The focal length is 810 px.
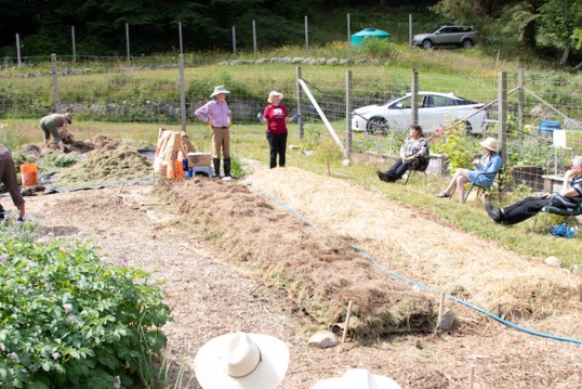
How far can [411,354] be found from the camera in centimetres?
572

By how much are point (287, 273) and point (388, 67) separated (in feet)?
75.3

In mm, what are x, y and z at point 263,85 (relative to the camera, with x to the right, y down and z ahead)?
(-792, -3191, 24064)

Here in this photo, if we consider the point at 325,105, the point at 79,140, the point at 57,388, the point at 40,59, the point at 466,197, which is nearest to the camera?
the point at 57,388

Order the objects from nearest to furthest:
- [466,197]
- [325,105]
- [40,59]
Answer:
1. [466,197]
2. [325,105]
3. [40,59]

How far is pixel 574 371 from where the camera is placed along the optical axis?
527 cm

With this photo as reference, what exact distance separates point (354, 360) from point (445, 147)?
22.1 ft

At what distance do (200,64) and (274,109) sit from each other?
62.0ft

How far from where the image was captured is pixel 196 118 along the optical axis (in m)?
22.7

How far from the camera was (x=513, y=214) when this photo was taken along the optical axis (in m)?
9.52

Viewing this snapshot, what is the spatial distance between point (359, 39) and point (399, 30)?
10.6 metres

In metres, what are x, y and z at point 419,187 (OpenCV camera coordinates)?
(1.92, -0.10, 12.06)

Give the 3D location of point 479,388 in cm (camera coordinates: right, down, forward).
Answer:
(121, 124, 505)

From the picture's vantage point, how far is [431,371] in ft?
16.8

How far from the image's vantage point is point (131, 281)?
473 centimetres

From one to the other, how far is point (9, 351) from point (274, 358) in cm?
126

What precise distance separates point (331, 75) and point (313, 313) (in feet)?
69.0

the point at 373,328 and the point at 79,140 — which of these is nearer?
the point at 373,328

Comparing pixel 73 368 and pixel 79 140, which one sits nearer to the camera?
pixel 73 368

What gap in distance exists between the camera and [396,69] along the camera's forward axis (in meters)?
28.6

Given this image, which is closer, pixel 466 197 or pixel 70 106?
pixel 466 197

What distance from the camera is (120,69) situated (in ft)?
89.1

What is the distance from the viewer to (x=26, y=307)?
4121 mm
